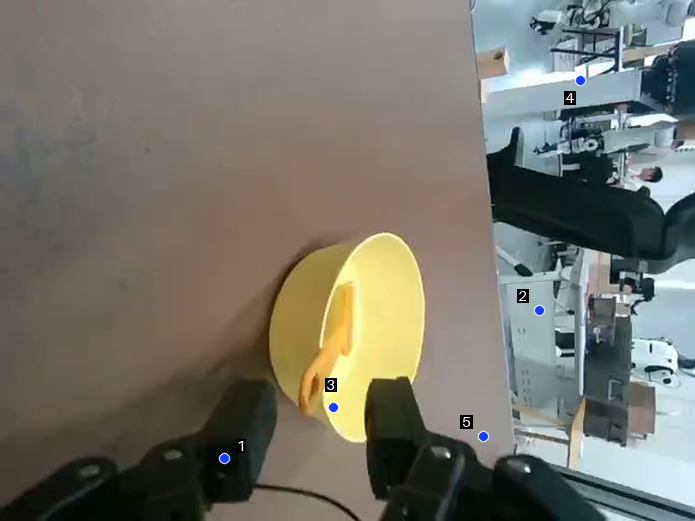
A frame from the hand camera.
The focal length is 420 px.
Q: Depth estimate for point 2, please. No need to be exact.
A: 2493 mm
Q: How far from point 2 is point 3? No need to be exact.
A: 2516 mm
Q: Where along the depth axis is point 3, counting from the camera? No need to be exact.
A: 254 mm
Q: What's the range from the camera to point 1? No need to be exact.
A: 106 mm
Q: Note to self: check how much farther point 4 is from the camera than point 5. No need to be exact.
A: 1126 mm
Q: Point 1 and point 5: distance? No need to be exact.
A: 605 mm
